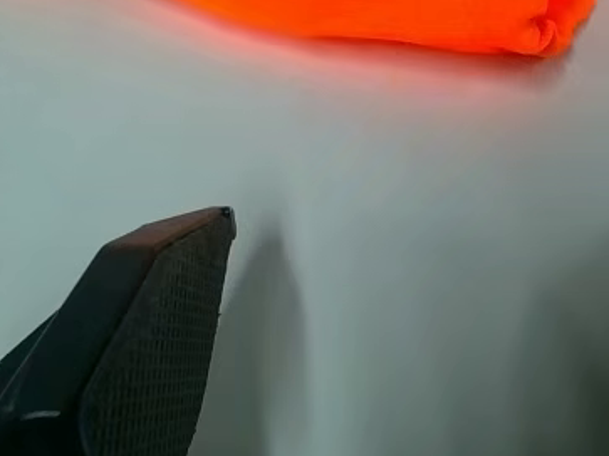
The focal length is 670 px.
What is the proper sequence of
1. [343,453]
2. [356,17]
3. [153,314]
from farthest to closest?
1. [356,17]
2. [343,453]
3. [153,314]

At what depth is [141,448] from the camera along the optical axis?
72 millimetres

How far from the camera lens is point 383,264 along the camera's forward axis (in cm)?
11.3

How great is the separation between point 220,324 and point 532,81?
7.7 cm

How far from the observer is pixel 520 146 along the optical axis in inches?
4.74

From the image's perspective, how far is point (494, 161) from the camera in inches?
4.71

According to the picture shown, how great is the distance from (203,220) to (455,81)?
0.07 m

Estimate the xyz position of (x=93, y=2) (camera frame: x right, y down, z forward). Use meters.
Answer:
(-0.057, -0.061, 0.183)

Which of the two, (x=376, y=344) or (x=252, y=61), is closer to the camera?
(x=376, y=344)

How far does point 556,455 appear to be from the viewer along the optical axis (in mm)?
90

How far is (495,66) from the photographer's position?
0.13 meters

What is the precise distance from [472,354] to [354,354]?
0.02 m

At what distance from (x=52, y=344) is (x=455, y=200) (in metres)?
0.07

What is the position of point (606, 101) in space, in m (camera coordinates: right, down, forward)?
(0.059, -0.025, 0.122)

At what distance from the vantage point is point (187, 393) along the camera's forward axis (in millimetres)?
83

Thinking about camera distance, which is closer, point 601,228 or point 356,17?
point 601,228

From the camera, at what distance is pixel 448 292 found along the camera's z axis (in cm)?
10.7

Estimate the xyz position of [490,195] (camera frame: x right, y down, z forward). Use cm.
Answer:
(3.3, -0.6, 11.6)

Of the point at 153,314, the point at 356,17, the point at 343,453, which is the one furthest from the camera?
the point at 356,17

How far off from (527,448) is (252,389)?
0.137 feet

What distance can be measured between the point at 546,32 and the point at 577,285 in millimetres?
49

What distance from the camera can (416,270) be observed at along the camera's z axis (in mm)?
111

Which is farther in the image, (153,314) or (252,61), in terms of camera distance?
(252,61)
